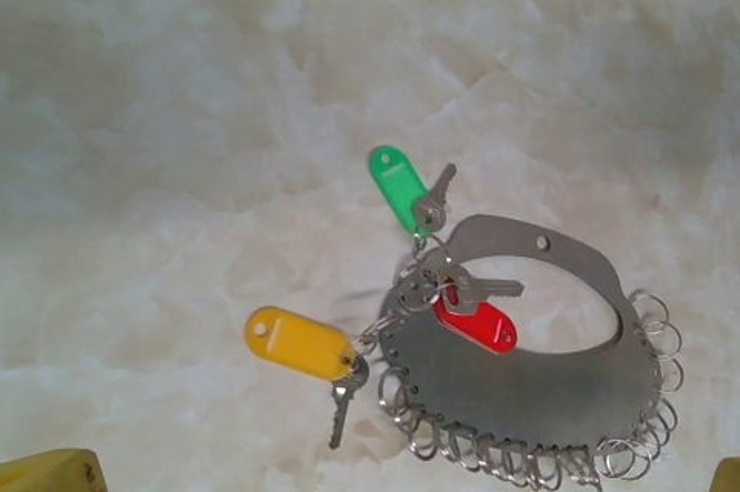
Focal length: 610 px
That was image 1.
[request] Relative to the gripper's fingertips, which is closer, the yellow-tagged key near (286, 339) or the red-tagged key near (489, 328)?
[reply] the yellow-tagged key
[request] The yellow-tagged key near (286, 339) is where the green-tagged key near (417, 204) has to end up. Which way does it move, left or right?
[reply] left
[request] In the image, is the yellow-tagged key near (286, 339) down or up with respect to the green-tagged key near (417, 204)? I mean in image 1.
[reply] down
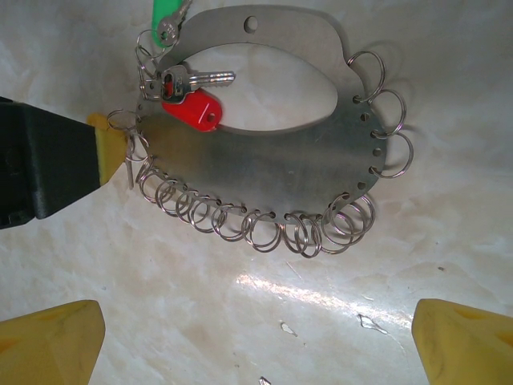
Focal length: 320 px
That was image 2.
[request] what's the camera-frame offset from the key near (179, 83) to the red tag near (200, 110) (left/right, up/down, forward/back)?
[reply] 0.015 m right, 0.019 m down, 0.006 m back
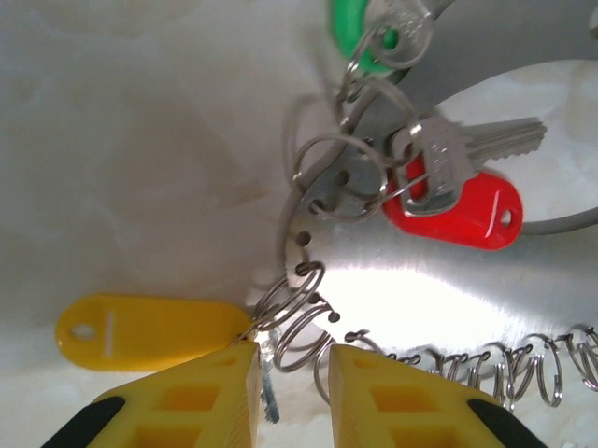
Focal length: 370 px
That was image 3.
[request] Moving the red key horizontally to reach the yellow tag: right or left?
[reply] left
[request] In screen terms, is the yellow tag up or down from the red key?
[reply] down
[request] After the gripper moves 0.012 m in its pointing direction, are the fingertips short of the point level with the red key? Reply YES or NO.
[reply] YES
